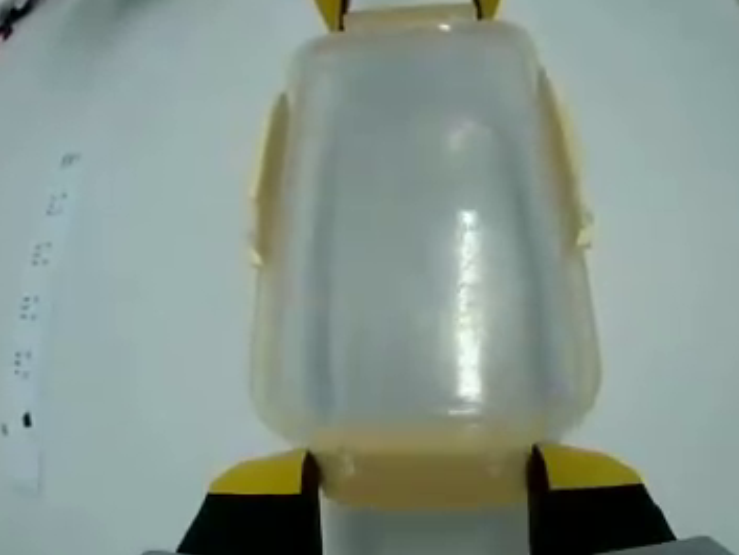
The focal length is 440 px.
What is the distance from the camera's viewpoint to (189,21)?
339mm

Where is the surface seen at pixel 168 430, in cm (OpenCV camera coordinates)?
(-10.9, 8.2, 21.1)

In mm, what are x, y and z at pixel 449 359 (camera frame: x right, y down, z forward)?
(34, 36, 190)

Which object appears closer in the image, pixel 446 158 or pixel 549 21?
pixel 446 158

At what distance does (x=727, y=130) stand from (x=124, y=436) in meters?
0.415

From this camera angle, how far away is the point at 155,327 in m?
0.233

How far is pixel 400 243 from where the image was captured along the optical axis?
21.5 centimetres

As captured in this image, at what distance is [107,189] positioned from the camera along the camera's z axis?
28.0cm

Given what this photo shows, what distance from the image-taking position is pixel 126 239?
0.851ft

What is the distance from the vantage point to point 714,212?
0.194 meters

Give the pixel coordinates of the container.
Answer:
(423, 243)

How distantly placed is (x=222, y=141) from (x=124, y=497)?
0.745 feet

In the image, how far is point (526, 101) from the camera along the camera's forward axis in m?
0.223

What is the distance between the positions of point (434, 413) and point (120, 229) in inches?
8.98

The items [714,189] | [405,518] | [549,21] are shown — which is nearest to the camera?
[405,518]

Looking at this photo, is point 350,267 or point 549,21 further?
point 549,21

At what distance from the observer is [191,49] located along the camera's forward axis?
1.048 feet

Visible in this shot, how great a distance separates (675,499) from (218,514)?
19.5cm

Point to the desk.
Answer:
(99, 348)
